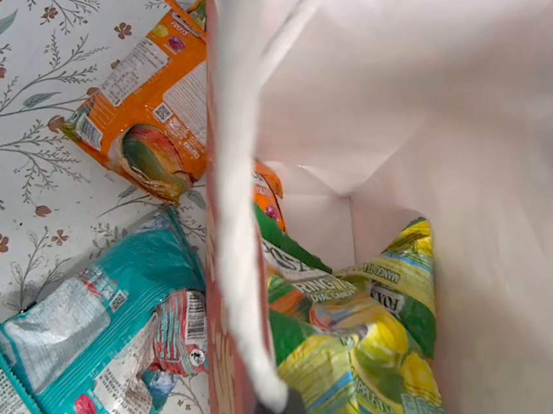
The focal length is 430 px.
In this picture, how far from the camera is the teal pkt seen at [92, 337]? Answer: Estimated at 29.7 cm.
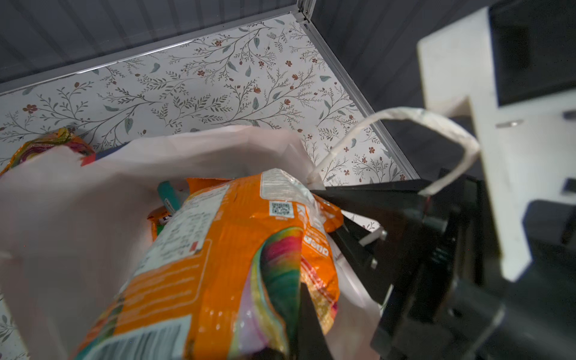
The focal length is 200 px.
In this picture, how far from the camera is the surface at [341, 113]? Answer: Estimated at 50.9 cm.
